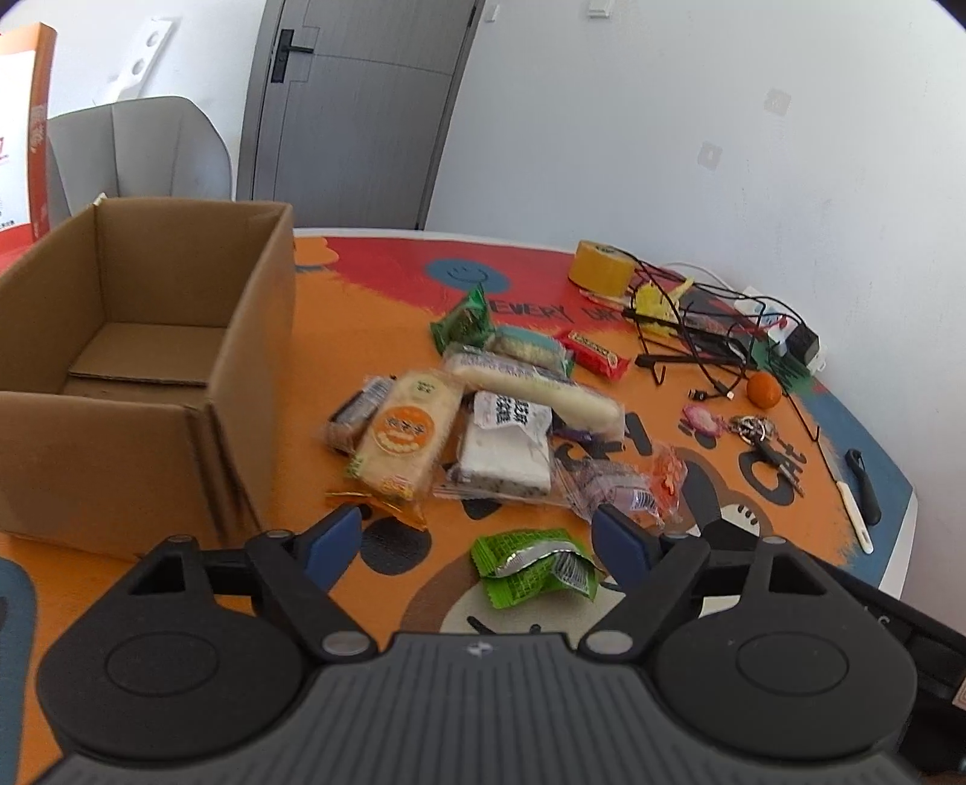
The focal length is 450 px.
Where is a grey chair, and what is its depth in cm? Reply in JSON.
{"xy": [139, 151], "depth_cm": 58.2}
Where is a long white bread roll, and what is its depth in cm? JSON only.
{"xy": [532, 382], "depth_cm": 28.5}
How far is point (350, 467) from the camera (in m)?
0.207
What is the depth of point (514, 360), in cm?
31.7
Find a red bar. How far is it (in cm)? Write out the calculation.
Position in the image: (595, 354)
Endpoints: (557, 337), (625, 373)
Span in the image = sqrt((625 - 557)^2 + (373 - 337)^2) = 77 px
Real span ≈ 6.7 cm
Distance from the camera = focal length * real span / span in the image = 450 * 6.7 / 77 = 39.2 cm
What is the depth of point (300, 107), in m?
1.393
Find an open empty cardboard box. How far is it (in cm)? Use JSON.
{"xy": [139, 363], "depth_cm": 23.5}
